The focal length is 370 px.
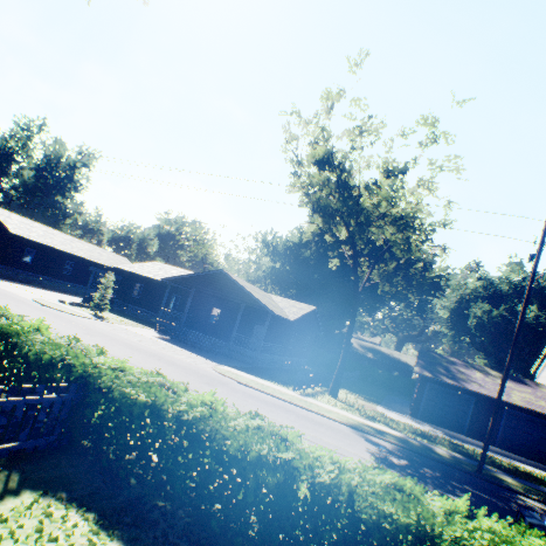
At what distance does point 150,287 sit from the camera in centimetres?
4017

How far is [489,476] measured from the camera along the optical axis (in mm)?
15626

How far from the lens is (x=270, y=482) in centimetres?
547

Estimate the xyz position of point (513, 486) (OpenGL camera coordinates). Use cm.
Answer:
(1023, -912, -1508)

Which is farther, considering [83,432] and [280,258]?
[280,258]

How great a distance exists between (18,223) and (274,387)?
1406 inches

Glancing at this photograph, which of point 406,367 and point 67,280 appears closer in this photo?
point 67,280

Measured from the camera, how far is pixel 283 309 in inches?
1401

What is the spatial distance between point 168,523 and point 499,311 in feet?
202

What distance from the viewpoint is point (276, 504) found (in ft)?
19.1

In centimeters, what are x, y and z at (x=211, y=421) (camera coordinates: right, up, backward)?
(-106, -256, -621)

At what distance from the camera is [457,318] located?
62.8 meters

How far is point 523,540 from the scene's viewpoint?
4.82 m

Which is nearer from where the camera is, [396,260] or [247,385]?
[247,385]

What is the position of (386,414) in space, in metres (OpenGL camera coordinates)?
(7.91, -9.95, -25.30)

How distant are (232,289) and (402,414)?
55.5ft

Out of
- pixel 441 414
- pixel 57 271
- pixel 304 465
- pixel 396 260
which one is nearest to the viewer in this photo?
pixel 304 465

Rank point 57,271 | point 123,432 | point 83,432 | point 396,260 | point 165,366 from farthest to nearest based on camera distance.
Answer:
point 396,260 > point 57,271 > point 165,366 > point 83,432 > point 123,432

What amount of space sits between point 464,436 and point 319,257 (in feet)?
92.2

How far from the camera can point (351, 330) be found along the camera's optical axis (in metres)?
26.6

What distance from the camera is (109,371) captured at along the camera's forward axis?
699 cm

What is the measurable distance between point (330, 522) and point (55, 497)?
4.14 m

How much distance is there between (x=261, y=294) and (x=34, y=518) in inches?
1182
